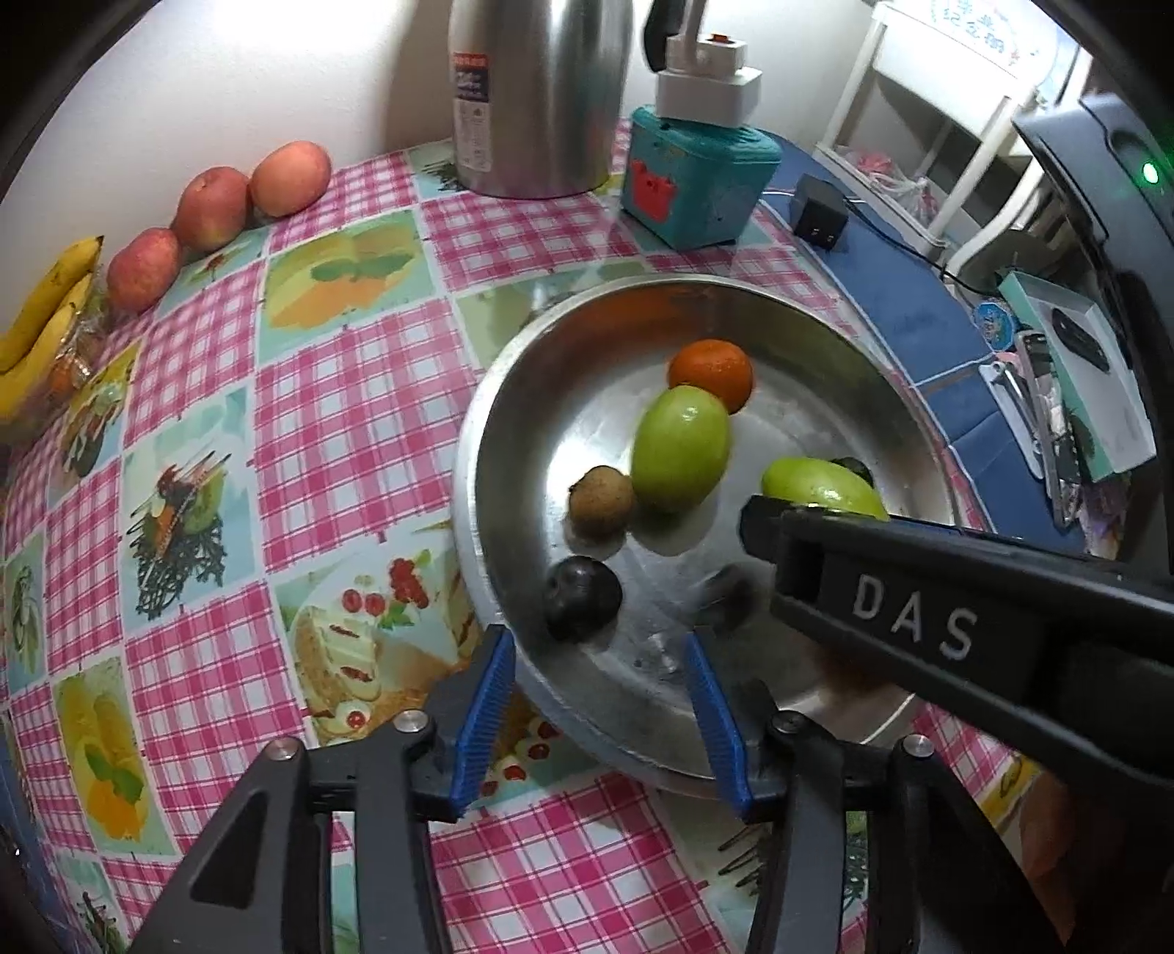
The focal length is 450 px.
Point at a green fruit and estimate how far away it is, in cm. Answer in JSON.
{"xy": [682, 435], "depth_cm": 16.5}
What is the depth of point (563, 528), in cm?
18.7
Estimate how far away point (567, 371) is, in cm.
19.7
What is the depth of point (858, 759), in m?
0.07
